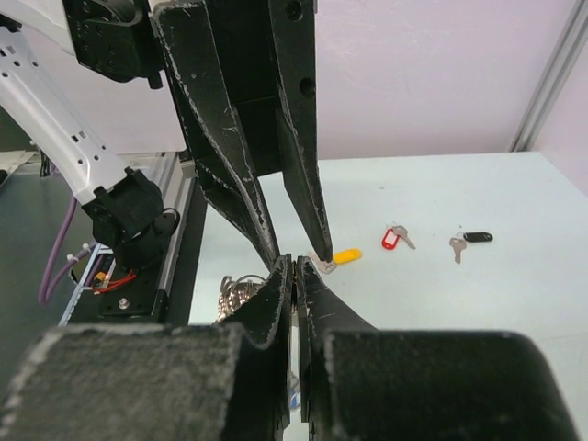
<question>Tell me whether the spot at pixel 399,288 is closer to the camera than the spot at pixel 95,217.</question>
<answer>No.</answer>
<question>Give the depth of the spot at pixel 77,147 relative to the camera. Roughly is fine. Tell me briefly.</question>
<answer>From the viewpoint of this photo, the spot at pixel 77,147 is 16 in away.</answer>
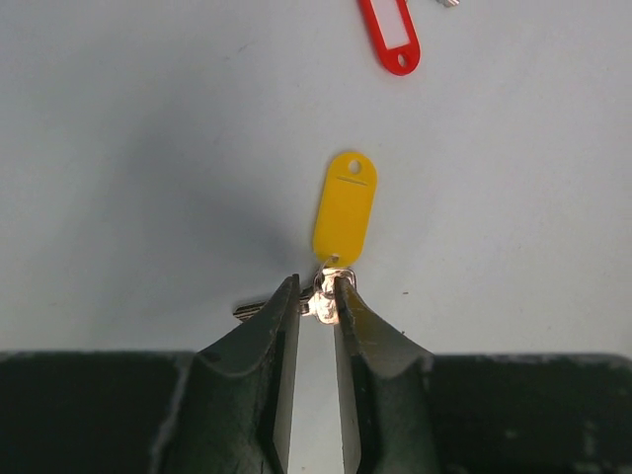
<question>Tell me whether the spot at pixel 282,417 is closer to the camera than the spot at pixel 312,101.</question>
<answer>Yes.</answer>
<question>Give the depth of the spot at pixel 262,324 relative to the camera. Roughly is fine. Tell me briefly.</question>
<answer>From the viewpoint of this photo, the spot at pixel 262,324 is 4 in away.</answer>
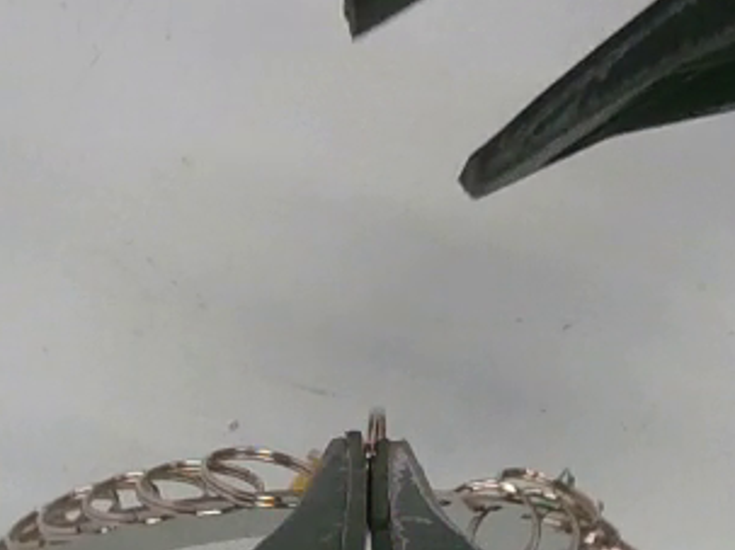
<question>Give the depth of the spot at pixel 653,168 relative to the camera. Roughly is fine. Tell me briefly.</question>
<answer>From the viewpoint of this photo, the spot at pixel 653,168 is 18 in away.</answer>
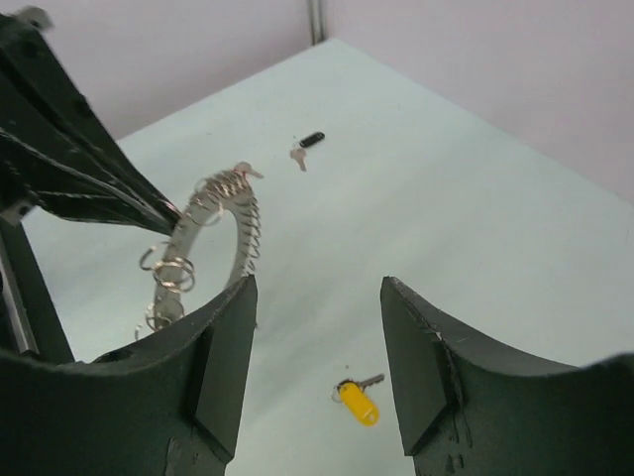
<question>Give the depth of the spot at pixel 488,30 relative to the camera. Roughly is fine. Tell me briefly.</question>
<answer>From the viewpoint of this photo, the spot at pixel 488,30 is 22 in away.</answer>
